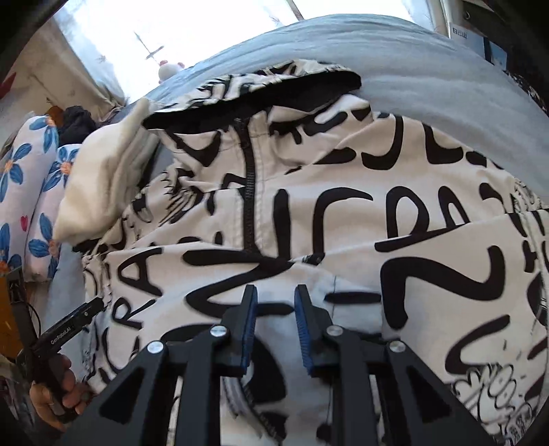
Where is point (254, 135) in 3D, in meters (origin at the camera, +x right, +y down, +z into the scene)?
(-0.019, -0.096, 0.184)

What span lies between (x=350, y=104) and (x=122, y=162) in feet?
1.04

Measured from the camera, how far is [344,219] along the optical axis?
0.14m

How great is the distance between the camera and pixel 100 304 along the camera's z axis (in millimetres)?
199

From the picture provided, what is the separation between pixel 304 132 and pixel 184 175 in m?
0.14

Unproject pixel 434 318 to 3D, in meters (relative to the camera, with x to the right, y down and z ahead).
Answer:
(0.094, 0.048, 0.089)

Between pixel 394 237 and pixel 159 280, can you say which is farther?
pixel 159 280

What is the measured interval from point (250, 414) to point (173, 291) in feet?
0.39

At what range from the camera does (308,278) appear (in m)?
0.13

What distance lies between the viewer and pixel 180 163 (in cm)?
21.3

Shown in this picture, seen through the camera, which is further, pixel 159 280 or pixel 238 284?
pixel 159 280

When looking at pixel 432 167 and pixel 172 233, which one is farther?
pixel 172 233

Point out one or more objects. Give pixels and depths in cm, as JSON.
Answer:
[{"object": "jacket", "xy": [343, 213], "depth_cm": 13.7}]

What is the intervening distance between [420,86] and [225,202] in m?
0.28

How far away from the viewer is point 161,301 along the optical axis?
0.16 meters

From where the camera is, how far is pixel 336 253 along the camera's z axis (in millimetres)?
129

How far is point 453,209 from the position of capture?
0.11m

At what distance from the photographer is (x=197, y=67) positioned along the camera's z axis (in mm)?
534
